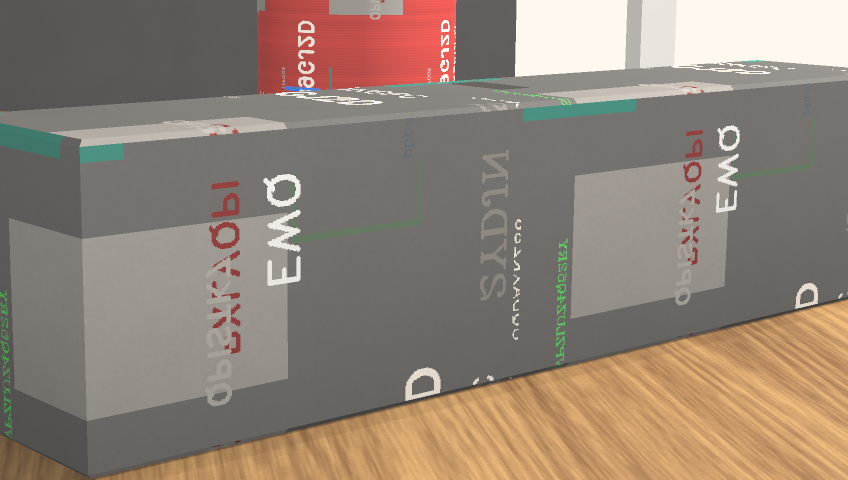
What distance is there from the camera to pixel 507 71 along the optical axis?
0.853 m

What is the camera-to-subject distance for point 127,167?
207 millimetres

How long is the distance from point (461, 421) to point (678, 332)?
0.063 meters

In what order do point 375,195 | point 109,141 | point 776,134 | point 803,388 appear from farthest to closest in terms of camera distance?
point 776,134 > point 803,388 > point 375,195 > point 109,141

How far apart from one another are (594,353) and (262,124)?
0.080 meters

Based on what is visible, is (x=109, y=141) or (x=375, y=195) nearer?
(x=109, y=141)

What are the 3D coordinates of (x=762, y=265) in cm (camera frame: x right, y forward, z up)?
(6.2, 30.0, -0.5)

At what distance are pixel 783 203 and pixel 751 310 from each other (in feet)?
0.068

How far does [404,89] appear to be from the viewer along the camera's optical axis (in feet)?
0.892

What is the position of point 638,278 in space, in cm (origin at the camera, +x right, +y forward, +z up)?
(3.6, 27.7, -0.7)

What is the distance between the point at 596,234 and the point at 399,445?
0.060m

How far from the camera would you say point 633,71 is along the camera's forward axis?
1.028 ft

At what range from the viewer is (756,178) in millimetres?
295

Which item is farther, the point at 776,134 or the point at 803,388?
the point at 776,134

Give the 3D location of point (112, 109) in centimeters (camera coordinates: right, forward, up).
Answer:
(-4.5, 23.7, 1.9)

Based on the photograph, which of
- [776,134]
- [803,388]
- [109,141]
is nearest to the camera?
[109,141]

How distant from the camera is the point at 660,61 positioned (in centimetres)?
206.2

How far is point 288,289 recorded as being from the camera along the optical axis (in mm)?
227

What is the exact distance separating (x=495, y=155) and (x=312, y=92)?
3.4cm

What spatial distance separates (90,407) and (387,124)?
0.059 m

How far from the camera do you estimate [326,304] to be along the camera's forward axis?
0.232 m

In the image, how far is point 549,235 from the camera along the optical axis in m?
0.261

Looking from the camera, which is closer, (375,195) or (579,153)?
(375,195)
